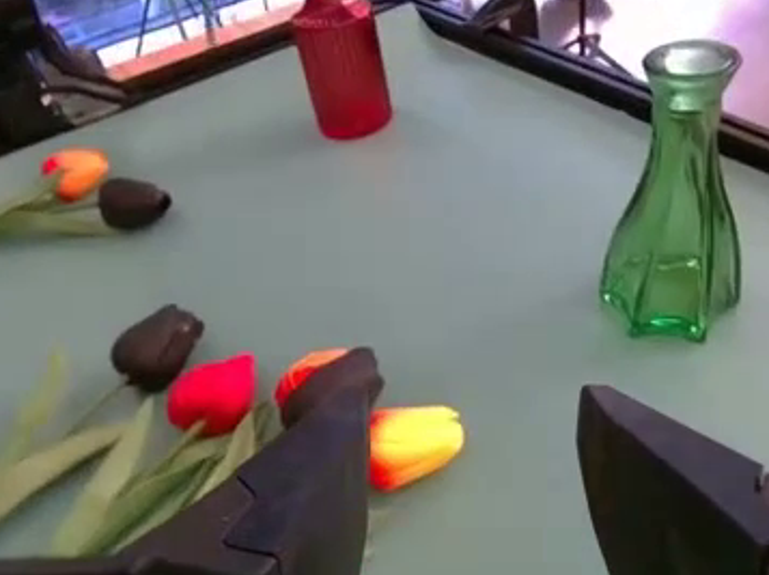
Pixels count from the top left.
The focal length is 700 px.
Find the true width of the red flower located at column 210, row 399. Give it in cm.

About 3.9 centimetres.

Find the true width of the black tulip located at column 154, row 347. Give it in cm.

About 3.1 centimetres.

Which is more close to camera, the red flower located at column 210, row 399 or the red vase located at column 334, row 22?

The red flower.

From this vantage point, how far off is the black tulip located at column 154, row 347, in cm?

About 34.2 centimetres.

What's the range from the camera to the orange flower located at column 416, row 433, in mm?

About 282 millimetres.

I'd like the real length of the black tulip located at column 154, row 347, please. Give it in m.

About 0.044 metres.

